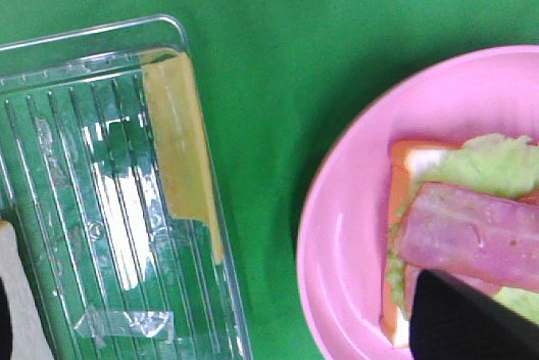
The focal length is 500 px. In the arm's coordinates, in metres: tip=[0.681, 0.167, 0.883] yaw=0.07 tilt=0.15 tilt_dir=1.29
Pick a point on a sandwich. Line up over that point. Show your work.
Sandwich: pixel (462, 214)
Where the gripper would land: (190, 174)
Offset right in the picture ≈ 0.132 m
Offset up in the picture ≈ -0.012 m
Picture right, in the arm's axes = (cos(yaw), sin(yaw)) = (cos(0.07), sin(0.07)) = (0.998, 0.070)
Picture up, in the arm's axes = (-sin(yaw), cos(yaw)) = (-0.070, 0.998)
Move = offset right * picture right + offset up * picture up = 0.132 * (0.998, 0.070) + (-0.012) * (-0.070, 0.998) = (0.133, -0.003) m
Goal = tip + move = (0.681, 0.167) + (0.133, -0.003) = (0.814, 0.164) m
Distance to move = sqrt(0.133^2 + (-0.003)^2) = 0.133 m
Already lined up (within 0.02 m)? 0.133 >= 0.02, so no
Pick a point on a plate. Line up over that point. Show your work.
Plate: pixel (481, 91)
Where the gripper would land: (190, 174)
Offset right in the picture ≈ 0.148 m
Offset up in the picture ≈ 0.046 m
Picture right, in the arm's axes = (cos(yaw), sin(yaw)) = (cos(0.07), sin(0.07)) = (0.998, 0.070)
Picture up, in the arm's axes = (-sin(yaw), cos(yaw)) = (-0.070, 0.998)
Move = offset right * picture right + offset up * picture up = 0.148 * (0.998, 0.070) + 0.046 * (-0.070, 0.998) = (0.144, 0.056) m
Goal = tip + move = (0.681, 0.167) + (0.144, 0.056) = (0.825, 0.223) m
Distance to move = sqrt(0.144^2 + 0.056^2) = 0.155 m
Already lined up (within 0.02 m)? 0.155 >= 0.02, so no
